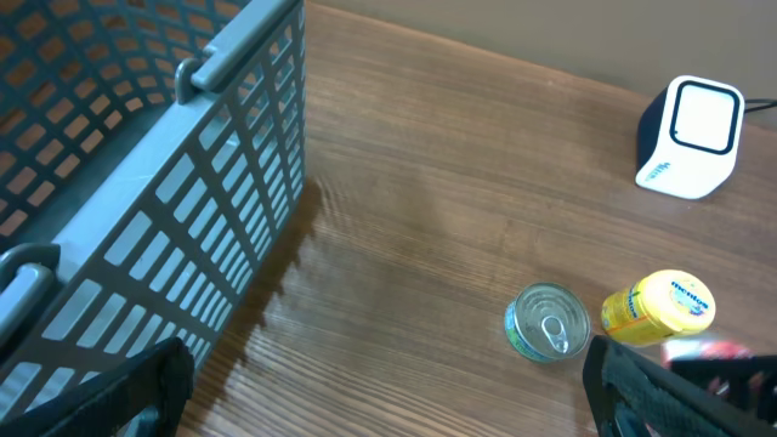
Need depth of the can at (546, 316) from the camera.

Close to 0.385 meters.

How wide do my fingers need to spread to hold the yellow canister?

0.055 meters wide.

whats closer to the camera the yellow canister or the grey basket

The grey basket, I think.

